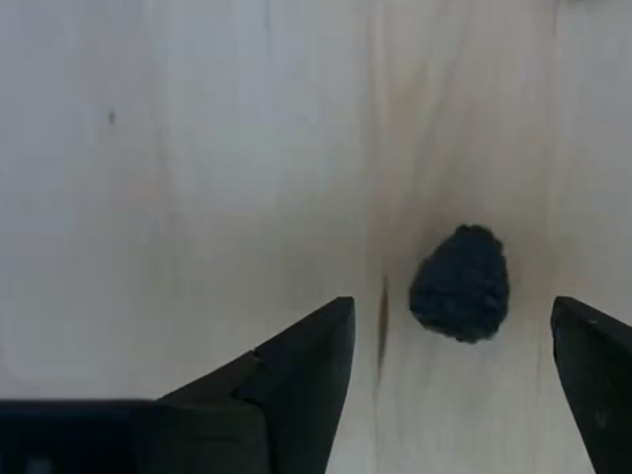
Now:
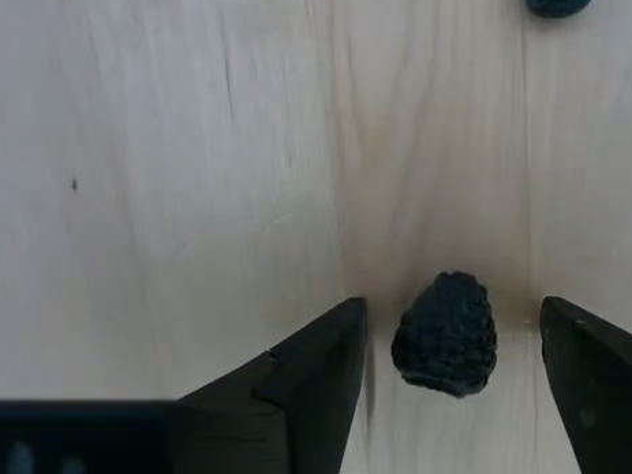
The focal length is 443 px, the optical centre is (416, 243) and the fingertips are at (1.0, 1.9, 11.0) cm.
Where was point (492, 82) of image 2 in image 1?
[521, 48]
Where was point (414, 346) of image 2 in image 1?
[429, 292]
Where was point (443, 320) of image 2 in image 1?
[459, 270]
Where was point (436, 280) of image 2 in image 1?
[455, 232]
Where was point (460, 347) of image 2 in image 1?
[475, 292]
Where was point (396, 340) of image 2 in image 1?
[414, 285]
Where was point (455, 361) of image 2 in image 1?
[470, 305]
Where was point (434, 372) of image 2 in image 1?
[450, 314]
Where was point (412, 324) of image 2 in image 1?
[430, 272]
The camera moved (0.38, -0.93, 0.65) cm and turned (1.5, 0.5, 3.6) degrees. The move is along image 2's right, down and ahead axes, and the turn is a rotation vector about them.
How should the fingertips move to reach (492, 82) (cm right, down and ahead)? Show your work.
Same point in image 1: (521, 48)
Lens distortion: small
With the camera's turn undone = (521, 48) rotated by (-1.5, -0.5, -3.6) degrees = (504, 56)
Parallax in y = 56 - 82 = -26 px
Pixels from centre = 56 - 243 = -187 px
Depth = (focal length * move down - pixels from centre * move ahead) / parallax = (443 * (-0.93) - (-187) * 0.65) / (-26) = (-411.99 - (-121.55)) / (-26) = -290.44 / (-26) = 11.2 cm
Right of the camera = (x - centre x) * depth / focal length = (492 - 416) * 11.2 / 443 = 1.9 cm
Down from the camera = (y - centre y) * depth / focal length = (82 - 243) * 11.2 / 443 = -4.1 cm
From the fingertips = (right, down, depth) - fingertips = (1.9, -4.1, 11.2) - (1.0, 1.9, 11.0) = (0.9, -6.0, 0.2) cm
Is that point where the fingertips would close? no
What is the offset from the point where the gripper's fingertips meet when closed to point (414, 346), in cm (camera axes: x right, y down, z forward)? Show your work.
Same point in image 1: (429, 292)
Lens distortion: small
With the camera's turn undone = (429, 292) rotated by (-1.5, -0.5, -3.6) degrees = (429, 303)
Parallax in y = 303 - 346 = -43 px
Pixels from centre = 303 - 243 = 60 px
Depth = (focal length * move down - pixels from centre * move ahead) / parallax = (443 * (-0.93) - 60 * 0.65) / (-43) = (-411.99 - 39) / (-43) = -450.99 / (-43) = 10.5 cm
Right of the camera = (x - centre x) * depth / focal length = (414 - 416) * 10.5 / 443 = 0.0 cm
Down from the camera = (y - centre y) * depth / focal length = (346 - 243) * 10.5 / 443 = 2.4 cm
From the fingertips = (right, down, depth) - fingertips = (0.0, 2.4, 10.5) - (1.0, 1.9, 11.0) = (-1.0, 0.5, -0.5) cm
Is that point where the fingertips would close? yes
